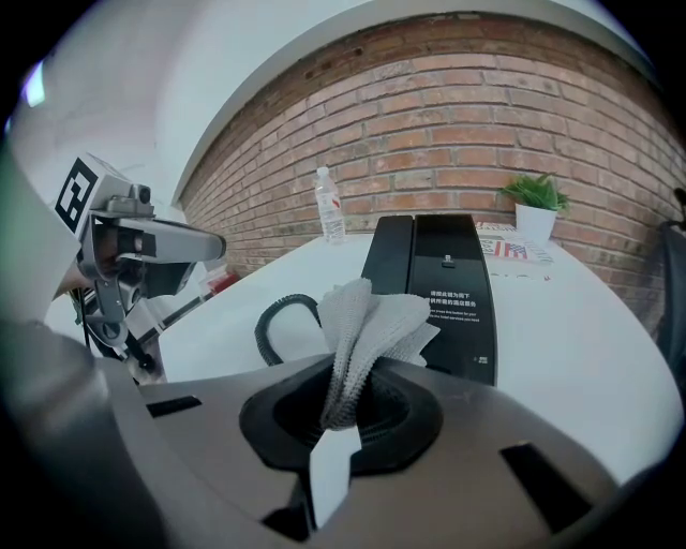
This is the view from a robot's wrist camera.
Query: Tell me the distance between the camera and the bunched grey-white cloth located at 364,327. Report lengths in inches. Round it.
Result: 4 in
Query: Please estimate how far pixel 408,258 lies from the bunched grey-white cloth located at 364,327. Report lengths in inches. Round it.
Result: 4 in
Query: Looking at this photo, is pixel 418,375 or the telephone located at 440,284 farther from where the picture was taken?
Result: The telephone located at 440,284
Query: Could you figure out which of pixel 288,230 and pixel 458,193 is farther away?
Result: Pixel 288,230
Query: From this vantage point, how far off is pixel 324,276? Report lengths in inches. Round it.
Result: 13 in
Query: i need the depth for pixel 387,171
Report lengths in inches. Round it.
Result: 17 in
Query: Need depth of pixel 408,258 from the camera. Report lengths in inches. Round it.
Result: 6 in
